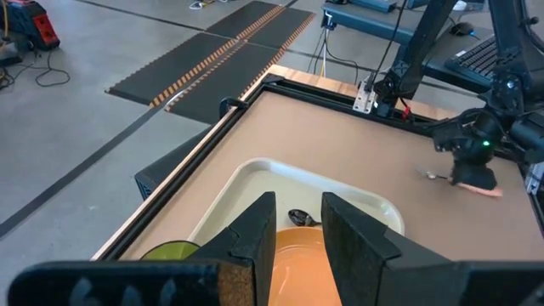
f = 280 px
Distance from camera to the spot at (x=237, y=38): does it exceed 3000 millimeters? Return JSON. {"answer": true}
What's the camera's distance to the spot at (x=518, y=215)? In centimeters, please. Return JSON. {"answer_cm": 59.6}
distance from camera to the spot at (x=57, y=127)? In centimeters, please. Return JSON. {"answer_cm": 226.2}
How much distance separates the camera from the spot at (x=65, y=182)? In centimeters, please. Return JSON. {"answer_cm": 187.2}
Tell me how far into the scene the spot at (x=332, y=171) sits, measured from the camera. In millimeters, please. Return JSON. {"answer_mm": 658}
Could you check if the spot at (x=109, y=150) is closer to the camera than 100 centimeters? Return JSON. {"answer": false}
